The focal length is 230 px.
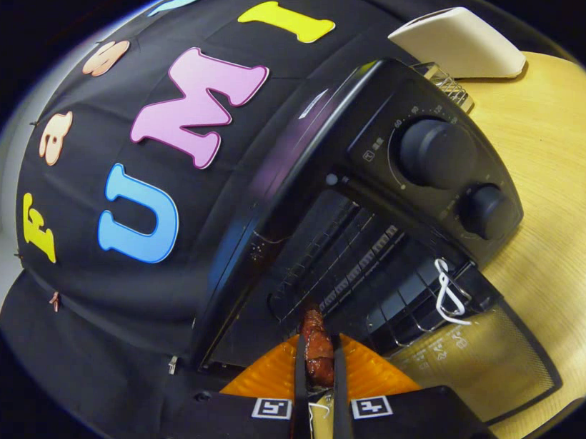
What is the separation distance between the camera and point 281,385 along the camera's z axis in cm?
7.3

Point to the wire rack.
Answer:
(346, 258)

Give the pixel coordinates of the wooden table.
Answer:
[574, 212]

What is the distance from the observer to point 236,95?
20.72 inches

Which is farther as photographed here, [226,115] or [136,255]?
[136,255]

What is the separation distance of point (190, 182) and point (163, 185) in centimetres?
8.9

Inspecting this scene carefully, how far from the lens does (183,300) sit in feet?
2.355

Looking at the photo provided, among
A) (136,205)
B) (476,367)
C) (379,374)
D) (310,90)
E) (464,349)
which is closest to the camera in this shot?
(379,374)

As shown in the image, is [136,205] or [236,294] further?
[136,205]

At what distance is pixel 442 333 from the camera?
156 mm

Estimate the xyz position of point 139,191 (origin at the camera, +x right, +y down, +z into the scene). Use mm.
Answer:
(-465, -109, 595)

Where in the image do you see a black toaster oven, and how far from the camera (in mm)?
(310,190), 96 mm

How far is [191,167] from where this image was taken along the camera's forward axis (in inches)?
23.40

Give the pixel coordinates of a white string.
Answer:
(447, 296)

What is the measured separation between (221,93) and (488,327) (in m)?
0.724

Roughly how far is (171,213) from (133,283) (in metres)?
0.350

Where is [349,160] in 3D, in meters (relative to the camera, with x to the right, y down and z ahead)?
(0.022, -0.028, 0.090)

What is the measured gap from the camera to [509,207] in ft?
0.300

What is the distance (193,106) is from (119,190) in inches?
14.42

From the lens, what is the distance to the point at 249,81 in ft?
1.675

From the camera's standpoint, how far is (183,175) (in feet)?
1.967
